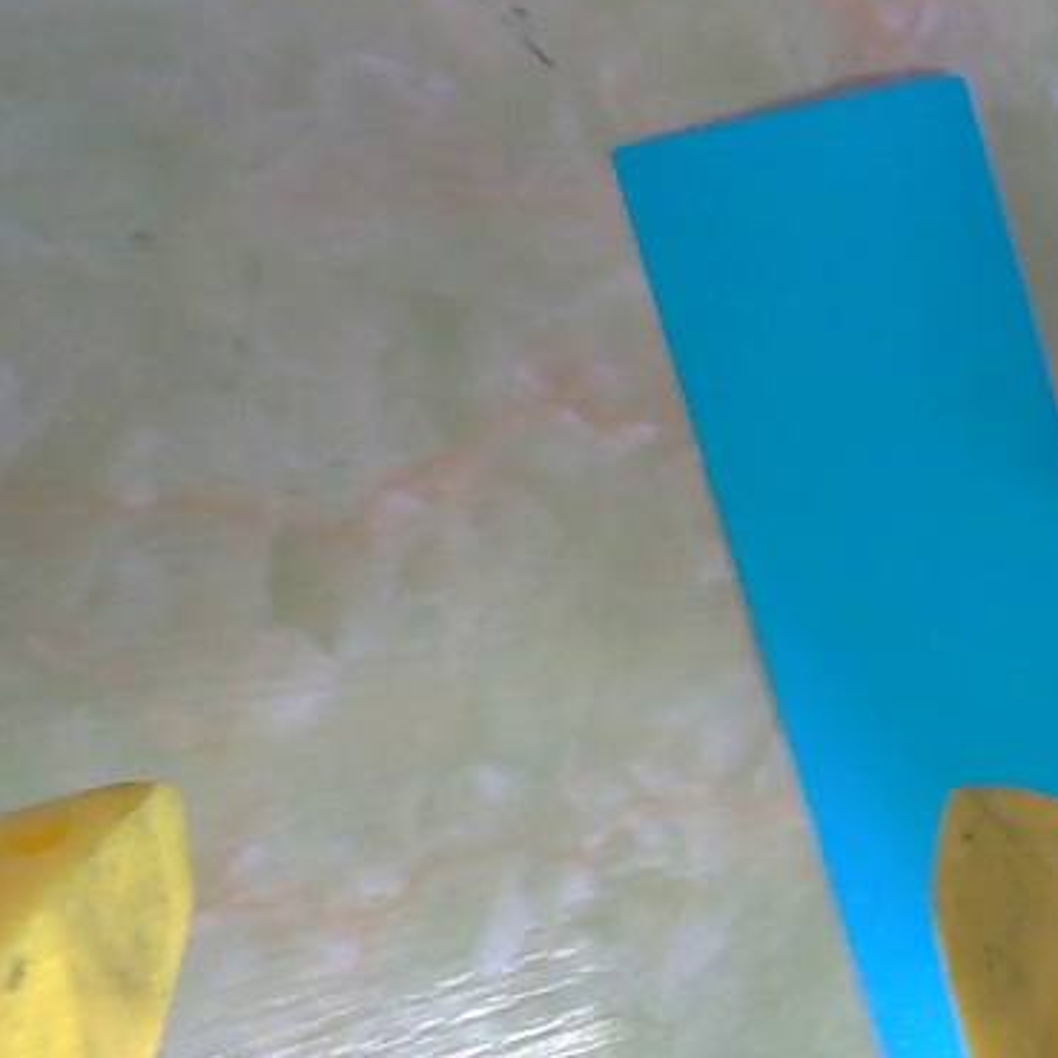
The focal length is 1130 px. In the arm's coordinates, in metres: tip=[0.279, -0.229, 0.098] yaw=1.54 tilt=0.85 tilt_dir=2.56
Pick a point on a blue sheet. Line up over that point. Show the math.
Blue sheet: at (844, 308)
Going straight down, the gripper lands at: (271, 705)
Error right in the image ~ 0.115 m
Error up in the image ~ 0.078 m
Image right, in the arm's axes = (cos(yaw), sin(yaw)) = (cos(1.54), sin(1.54)) = (0.031, 1.000)
Image up, in the arm's axes = (-sin(yaw), cos(yaw)) = (-1.000, 0.031)
Move = error right * image right + error up * image up = 0.115 * (0.031, 1.000) + 0.078 * (-1.000, 0.031) = (-0.074, 0.117) m
Target = tip + move = (0.279, -0.229) + (-0.074, 0.117) = (0.205, -0.112) m
Length of the move = sqrt((-0.074)**2 + 0.117**2) = 0.138 m
Already lined up (within 0.02 m)? 0.138 >= 0.02, so no
